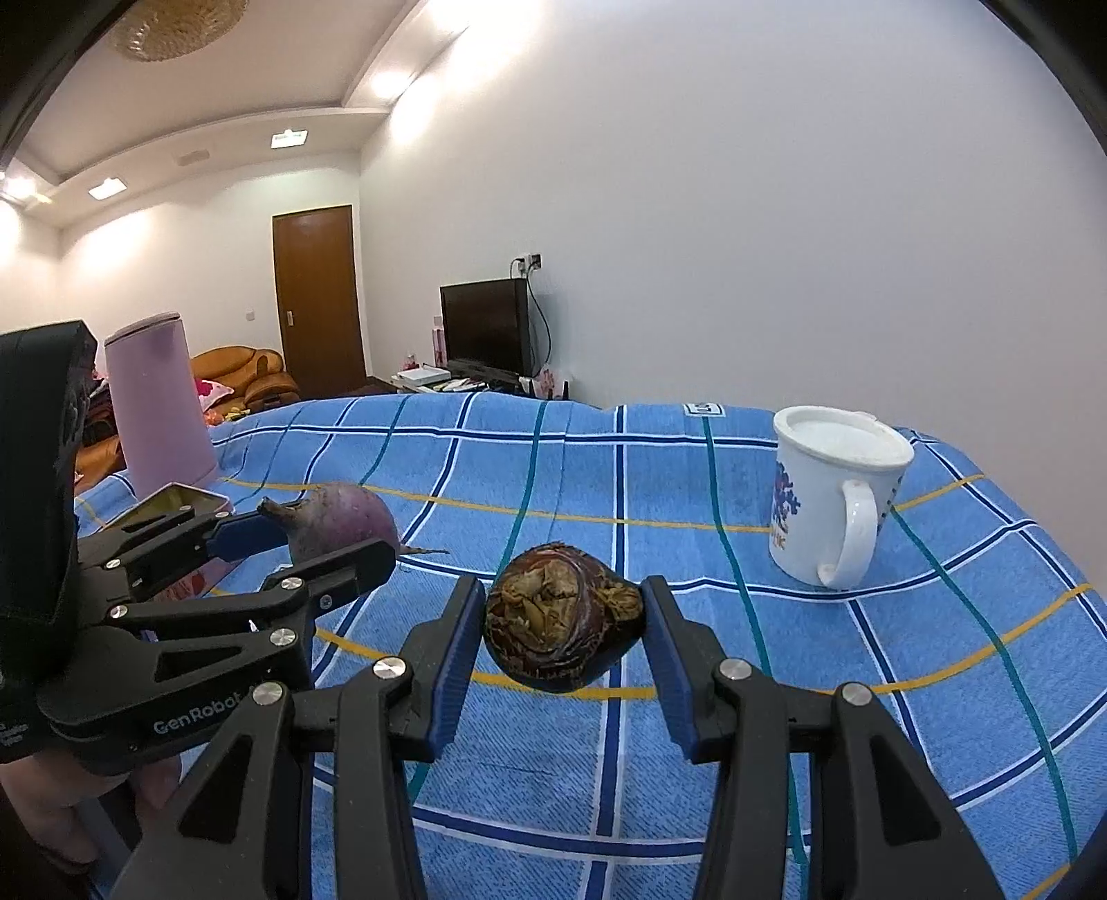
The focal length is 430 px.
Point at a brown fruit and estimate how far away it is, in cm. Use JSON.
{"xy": [562, 617], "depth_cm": 10.3}
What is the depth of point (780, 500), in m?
0.246
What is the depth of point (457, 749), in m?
0.153
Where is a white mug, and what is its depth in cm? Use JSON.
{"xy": [843, 464], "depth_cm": 19.4}
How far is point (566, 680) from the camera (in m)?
0.099
